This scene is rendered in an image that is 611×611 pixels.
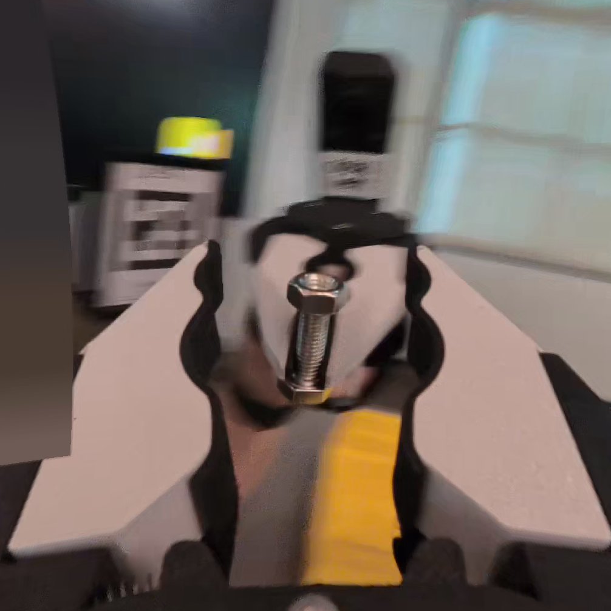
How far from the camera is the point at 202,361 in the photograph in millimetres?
100

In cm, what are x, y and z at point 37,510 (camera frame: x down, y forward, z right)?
(2.7, 6.7, -3.5)

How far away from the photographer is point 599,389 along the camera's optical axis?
2885 mm

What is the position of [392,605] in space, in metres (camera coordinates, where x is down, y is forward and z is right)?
(0.031, 0.053, 0.009)

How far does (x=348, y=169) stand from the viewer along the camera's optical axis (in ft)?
0.908

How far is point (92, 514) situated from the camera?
0.218ft

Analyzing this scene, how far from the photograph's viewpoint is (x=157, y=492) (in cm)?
6.9

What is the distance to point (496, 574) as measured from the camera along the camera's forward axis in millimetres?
66

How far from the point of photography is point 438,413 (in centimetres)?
7.9

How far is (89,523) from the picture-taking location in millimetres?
65

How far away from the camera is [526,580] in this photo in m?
0.059
